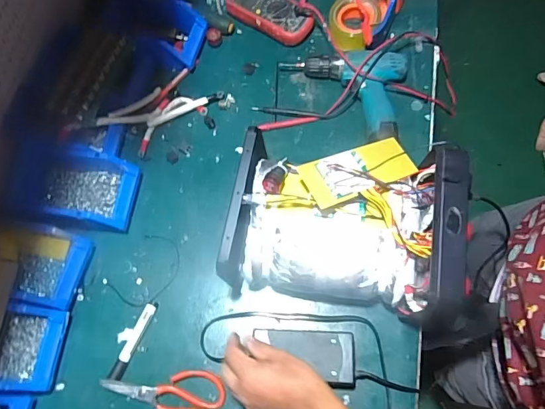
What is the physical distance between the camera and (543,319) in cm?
33.1

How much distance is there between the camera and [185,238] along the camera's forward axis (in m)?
0.719

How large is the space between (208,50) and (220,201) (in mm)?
320

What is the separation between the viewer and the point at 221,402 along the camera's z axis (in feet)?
2.038

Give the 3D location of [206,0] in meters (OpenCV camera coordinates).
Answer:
(-0.138, -0.427, 0.878)

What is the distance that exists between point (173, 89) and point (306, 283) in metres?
0.458

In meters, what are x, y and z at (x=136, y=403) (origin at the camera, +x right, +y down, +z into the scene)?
(-0.204, 0.298, 0.627)

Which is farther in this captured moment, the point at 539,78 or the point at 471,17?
the point at 471,17

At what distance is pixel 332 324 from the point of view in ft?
2.148

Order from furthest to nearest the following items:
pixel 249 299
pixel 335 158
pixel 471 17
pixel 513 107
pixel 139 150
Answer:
pixel 471 17 → pixel 513 107 → pixel 139 150 → pixel 249 299 → pixel 335 158

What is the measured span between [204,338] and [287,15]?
622 millimetres

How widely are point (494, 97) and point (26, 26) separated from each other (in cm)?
154.7

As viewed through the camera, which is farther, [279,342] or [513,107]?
[513,107]

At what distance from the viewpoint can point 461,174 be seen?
562 mm

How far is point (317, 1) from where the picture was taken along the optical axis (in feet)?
2.863

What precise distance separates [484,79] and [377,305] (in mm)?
1370

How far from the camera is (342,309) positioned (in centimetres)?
65.6

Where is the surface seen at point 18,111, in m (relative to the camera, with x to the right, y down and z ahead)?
(-0.416, -0.152, 0.684)

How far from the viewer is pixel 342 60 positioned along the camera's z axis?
0.770m

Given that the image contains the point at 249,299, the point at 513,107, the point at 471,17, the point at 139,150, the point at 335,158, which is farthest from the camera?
the point at 471,17

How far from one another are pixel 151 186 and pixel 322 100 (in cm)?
36.1

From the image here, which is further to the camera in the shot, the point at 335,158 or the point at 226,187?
the point at 226,187

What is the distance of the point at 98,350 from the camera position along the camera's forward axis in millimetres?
651
